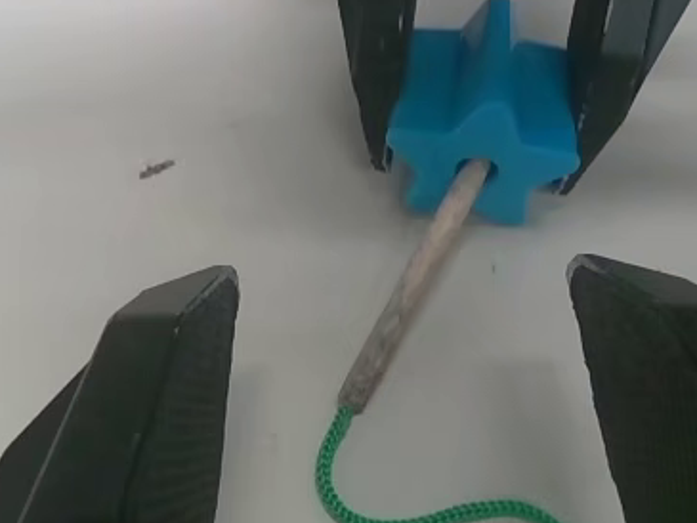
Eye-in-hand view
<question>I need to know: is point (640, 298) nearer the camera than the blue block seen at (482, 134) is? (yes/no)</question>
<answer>yes</answer>
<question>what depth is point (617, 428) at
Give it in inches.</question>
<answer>3.4 in</answer>
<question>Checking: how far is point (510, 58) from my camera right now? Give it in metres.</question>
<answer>0.123 m</answer>
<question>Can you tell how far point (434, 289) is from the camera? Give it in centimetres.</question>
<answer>12.7 cm</answer>
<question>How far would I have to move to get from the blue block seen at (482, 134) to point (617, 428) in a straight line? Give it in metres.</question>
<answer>0.051 m</answer>
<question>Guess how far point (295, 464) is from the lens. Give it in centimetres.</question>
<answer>11.2 cm</answer>
